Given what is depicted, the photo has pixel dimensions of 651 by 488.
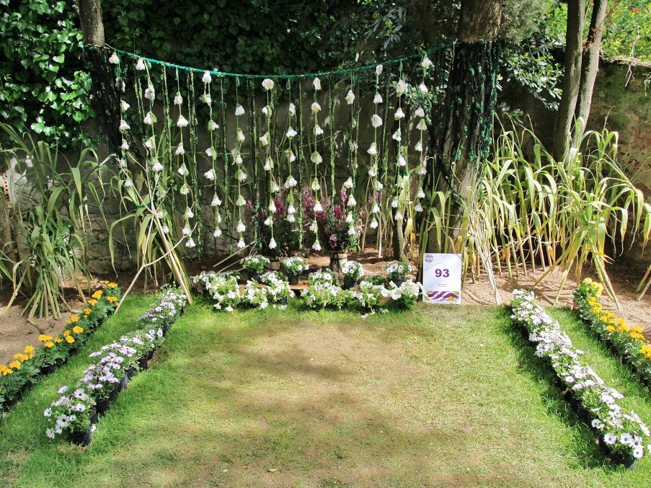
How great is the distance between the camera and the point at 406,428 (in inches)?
103

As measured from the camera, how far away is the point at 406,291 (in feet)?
12.5

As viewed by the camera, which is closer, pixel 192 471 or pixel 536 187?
pixel 192 471

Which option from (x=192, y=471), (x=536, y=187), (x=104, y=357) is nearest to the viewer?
(x=192, y=471)

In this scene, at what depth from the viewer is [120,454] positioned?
8.01 ft

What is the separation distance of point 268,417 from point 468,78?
2.61 meters

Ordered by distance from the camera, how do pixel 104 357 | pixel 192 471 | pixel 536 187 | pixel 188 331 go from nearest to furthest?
pixel 192 471 < pixel 104 357 < pixel 188 331 < pixel 536 187

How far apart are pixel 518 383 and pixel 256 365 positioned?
1.45 m

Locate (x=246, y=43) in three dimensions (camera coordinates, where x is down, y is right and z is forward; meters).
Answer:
(-1.64, -0.65, 4.55)

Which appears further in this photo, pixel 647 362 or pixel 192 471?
pixel 647 362

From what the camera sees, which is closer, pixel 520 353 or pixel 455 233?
pixel 520 353

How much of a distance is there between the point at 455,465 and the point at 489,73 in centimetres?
266

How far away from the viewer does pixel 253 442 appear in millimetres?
2522

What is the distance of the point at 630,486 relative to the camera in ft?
7.41

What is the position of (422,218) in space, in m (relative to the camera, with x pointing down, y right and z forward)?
(-0.19, 0.74, 4.24)

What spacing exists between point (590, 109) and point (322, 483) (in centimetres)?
412

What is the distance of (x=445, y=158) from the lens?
4.08 m

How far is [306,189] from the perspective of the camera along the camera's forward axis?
175 inches

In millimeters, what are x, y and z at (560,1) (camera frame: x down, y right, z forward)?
(-2161, 2089, 4979)

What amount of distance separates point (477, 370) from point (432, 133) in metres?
1.80

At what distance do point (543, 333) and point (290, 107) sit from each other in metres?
2.27

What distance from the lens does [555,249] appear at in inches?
175

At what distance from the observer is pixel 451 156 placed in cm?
405
